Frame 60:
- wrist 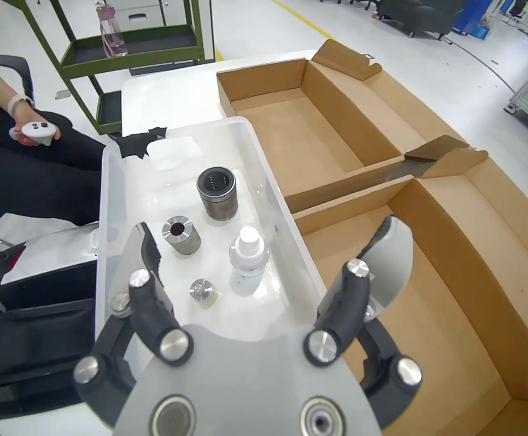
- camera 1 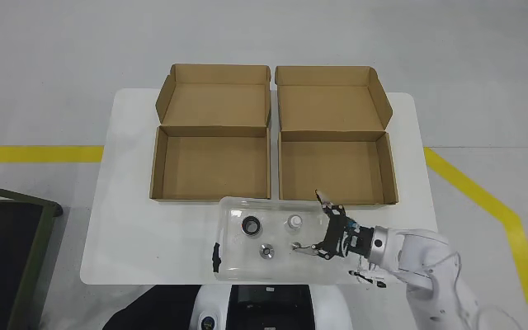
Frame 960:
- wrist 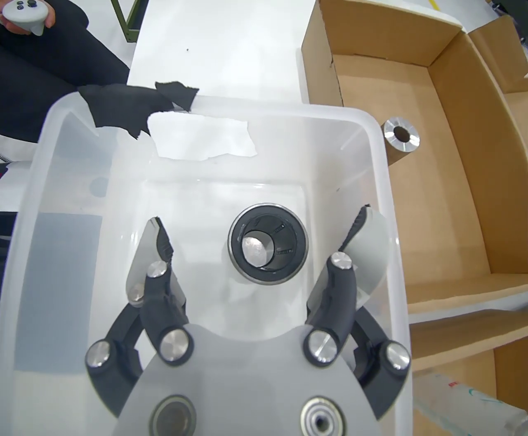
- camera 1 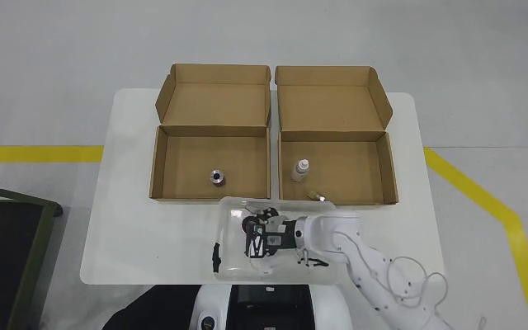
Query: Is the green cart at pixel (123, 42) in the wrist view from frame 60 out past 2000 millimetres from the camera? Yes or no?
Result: No
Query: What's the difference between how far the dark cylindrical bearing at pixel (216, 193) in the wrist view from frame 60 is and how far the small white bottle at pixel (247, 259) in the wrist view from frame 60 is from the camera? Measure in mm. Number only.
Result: 81
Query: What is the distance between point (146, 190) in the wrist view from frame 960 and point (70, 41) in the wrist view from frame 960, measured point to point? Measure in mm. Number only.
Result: 432
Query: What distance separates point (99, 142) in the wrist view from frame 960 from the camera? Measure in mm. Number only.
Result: 136
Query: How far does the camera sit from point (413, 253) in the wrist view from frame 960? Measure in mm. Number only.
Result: 200
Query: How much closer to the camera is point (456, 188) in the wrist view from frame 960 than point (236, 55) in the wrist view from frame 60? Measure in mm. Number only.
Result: 1433
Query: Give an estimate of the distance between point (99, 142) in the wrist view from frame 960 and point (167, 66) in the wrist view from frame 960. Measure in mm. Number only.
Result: 165
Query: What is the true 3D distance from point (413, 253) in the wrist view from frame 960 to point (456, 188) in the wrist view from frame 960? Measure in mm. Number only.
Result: 111
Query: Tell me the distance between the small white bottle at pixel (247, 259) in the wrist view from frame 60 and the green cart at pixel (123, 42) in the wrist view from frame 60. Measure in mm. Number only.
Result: 1294
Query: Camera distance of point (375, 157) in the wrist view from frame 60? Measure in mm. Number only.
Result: 335
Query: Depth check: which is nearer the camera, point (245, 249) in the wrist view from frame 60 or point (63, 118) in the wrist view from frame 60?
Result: point (245, 249) in the wrist view from frame 60
